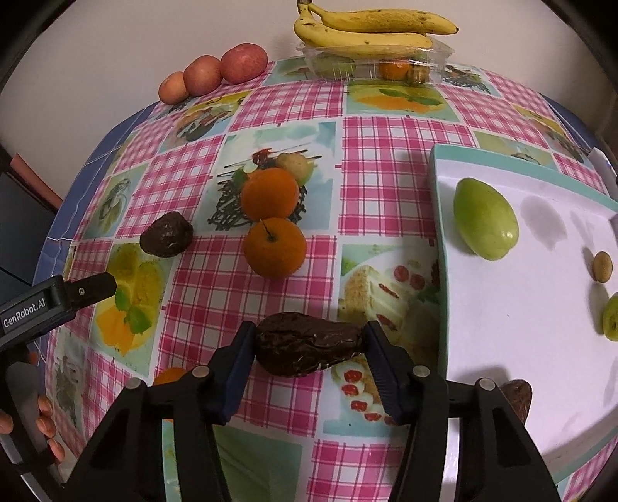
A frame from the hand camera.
1. How long is the dark wrinkled fruit located at (297, 344) in actual size?
4.8 cm
2. Find the distance between the green fruit located at (486, 222) and the camera.
10.0 cm
